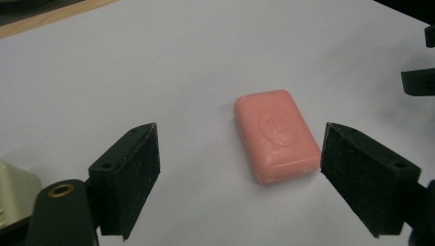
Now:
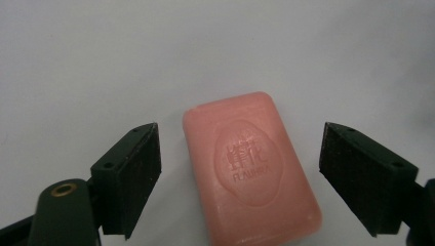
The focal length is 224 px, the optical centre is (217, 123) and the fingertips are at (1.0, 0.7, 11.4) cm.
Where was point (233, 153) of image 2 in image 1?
[270, 120]
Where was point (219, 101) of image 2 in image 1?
[258, 94]
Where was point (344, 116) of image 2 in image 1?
[336, 112]
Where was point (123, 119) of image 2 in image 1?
[189, 107]
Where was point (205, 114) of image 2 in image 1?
[250, 100]
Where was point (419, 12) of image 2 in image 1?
[383, 51]
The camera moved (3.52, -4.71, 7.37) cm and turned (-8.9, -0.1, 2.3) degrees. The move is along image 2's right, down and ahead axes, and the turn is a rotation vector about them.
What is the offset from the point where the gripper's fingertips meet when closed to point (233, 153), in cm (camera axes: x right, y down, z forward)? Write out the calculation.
Match in image 1: (270, 120)
Lens distortion: small
Corrected for the turn = (270, 120) rotated by (8.9, 0.1, -2.3) degrees = (270, 83)
Disparity in y = 83 - 153 = -70 px
Pixels from centre = 83 - 123 = -40 px
Depth = (focal length * move down - pixels from centre * move ahead) / disparity = (224 * (-4.71) - (-40) * 7.37) / (-70) = (-1055.04 - (-294.8)) / (-70) = -760.24 / (-70) = 10.9 cm
Right of the camera = (x - centre x) * depth / focal length = (233 - 217) * 10.9 / 224 = 0.8 cm
Down from the camera = (y - centre y) * depth / focal length = (153 - 123) * 10.9 / 224 = 1.5 cm
From the fingertips = (right, down, depth) - fingertips = (0.8, 1.5, 10.9) - (1.0, 0.7, 11.4) = (-0.2, 0.8, -0.5) cm
Between the fingers? yes
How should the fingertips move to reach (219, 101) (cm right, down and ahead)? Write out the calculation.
Match in image 1: (258, 94)
Lens distortion: small
Corrected for the turn = (258, 94) rotated by (8.9, 0.1, -2.3) degrees = (258, 56)
Disparity in y = 56 - 101 = -45 px
Pixels from centre = 56 - 123 = -67 px
Depth = (focal length * move down - pixels from centre * move ahead) / disparity = (224 * (-4.71) - (-67) * 7.37) / (-45) = (-1055.04 - (-493.79)) / (-45) = -561.25 / (-45) = 12.5 cm
Right of the camera = (x - centre x) * depth / focal length = (219 - 217) * 12.5 / 224 = 0.1 cm
Down from the camera = (y - centre y) * depth / focal length = (101 - 123) * 12.5 / 224 = -1.2 cm
From the fingertips = (right, down, depth) - fingertips = (0.1, -1.2, 12.5) - (1.0, 0.7, 11.4) = (-0.9, -1.9, 1.1) cm
Between the fingers? no
